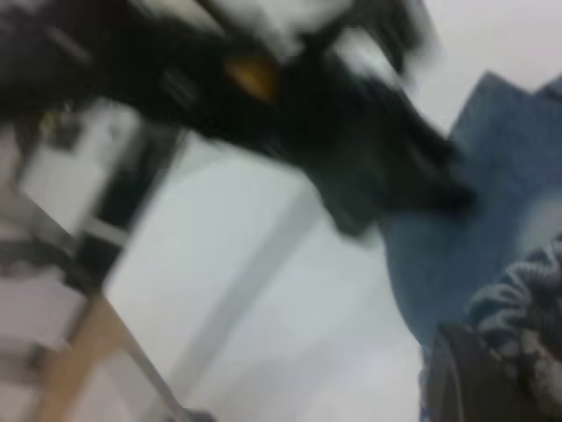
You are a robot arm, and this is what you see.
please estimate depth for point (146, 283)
888 mm.

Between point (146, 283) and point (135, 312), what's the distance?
49 mm.

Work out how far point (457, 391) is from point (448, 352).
14 mm.

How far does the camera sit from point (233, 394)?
636 mm.

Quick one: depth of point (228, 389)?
644 mm.

